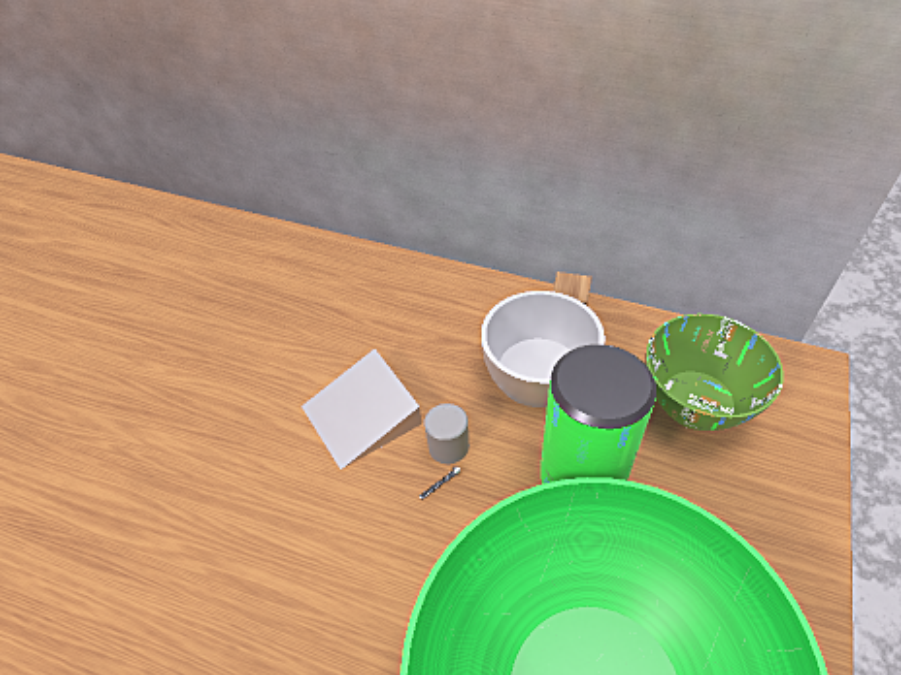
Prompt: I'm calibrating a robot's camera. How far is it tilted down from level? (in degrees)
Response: 48

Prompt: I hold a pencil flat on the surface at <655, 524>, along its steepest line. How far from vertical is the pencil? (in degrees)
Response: 28

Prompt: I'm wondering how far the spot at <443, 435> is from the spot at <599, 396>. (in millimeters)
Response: 134

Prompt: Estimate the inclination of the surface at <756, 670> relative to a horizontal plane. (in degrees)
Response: 51

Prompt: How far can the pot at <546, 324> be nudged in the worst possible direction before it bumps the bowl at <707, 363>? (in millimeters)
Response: 34

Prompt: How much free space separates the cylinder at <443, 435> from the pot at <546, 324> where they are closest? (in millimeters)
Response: 42

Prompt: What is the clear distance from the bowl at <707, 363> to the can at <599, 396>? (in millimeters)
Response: 37

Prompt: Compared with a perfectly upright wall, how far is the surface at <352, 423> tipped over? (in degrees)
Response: 71

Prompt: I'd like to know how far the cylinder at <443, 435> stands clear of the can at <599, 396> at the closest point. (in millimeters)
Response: 59

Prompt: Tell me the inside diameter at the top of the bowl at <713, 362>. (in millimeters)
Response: 100

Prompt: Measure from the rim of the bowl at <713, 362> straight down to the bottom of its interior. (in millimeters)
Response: 49

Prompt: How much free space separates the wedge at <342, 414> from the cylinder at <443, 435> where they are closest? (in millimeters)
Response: 16

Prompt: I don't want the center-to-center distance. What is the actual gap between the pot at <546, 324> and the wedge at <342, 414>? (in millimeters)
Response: 64

